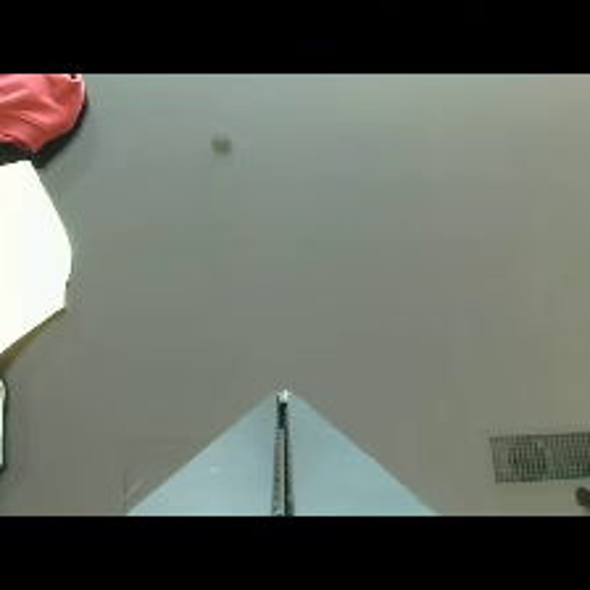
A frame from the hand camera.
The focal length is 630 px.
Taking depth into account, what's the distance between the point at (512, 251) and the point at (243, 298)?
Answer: I'd say 285 mm.
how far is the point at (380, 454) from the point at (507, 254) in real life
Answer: Just about 251 mm.
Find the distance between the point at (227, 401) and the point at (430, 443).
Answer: Looks like 194 mm.
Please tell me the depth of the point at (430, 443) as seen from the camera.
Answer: Its depth is about 593 mm.
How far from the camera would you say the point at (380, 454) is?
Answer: It's about 588 mm away.
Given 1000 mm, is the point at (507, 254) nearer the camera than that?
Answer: yes
